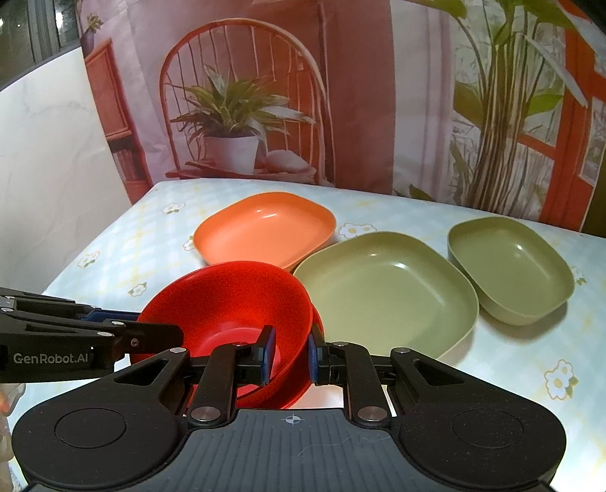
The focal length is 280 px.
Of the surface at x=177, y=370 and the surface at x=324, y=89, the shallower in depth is the surface at x=177, y=370.
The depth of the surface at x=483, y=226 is 0.280 m.
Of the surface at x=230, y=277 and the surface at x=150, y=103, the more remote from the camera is the surface at x=150, y=103.
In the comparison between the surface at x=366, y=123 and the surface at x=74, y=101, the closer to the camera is the surface at x=366, y=123.
